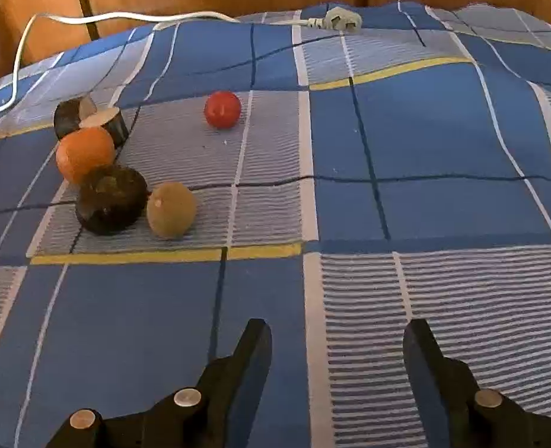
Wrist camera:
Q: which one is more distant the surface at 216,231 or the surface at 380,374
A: surface at 216,231
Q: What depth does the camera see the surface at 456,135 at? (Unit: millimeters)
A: 214
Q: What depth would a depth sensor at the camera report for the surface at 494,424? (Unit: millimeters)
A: 55
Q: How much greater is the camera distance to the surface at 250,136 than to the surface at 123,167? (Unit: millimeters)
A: 38
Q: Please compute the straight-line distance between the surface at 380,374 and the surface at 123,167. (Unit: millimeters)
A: 171
